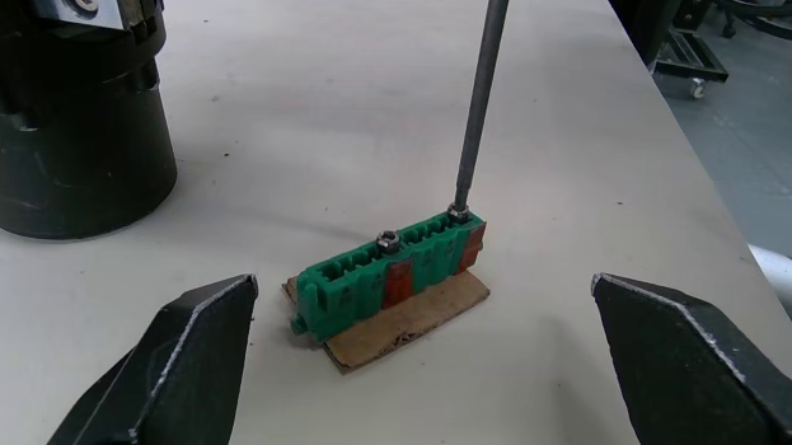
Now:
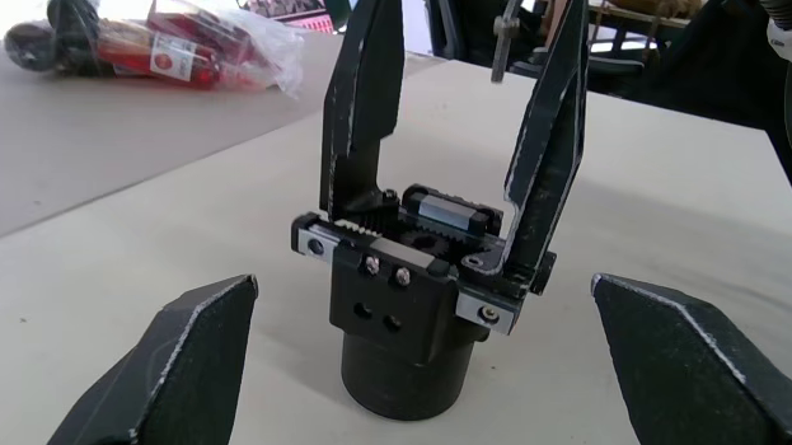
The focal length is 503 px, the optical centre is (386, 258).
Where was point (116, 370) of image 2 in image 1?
on the gripper
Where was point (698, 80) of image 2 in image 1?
out of view
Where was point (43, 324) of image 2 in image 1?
out of view
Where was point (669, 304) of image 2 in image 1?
on the gripper
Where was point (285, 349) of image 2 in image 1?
out of view
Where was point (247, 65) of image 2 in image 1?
out of view
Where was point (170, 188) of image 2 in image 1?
out of view
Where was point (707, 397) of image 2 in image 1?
on the gripper
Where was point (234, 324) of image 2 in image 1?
on the gripper
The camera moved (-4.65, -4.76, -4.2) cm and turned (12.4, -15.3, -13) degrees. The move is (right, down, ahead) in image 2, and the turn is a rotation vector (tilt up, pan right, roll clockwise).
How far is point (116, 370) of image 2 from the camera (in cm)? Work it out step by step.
Same point in image 1: it moves with the camera, so can't triangulate
Depth ≈ 6.6 cm
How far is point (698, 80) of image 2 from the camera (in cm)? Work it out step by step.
Same point in image 1: out of view, so can't triangulate
Depth ≈ 85.4 cm
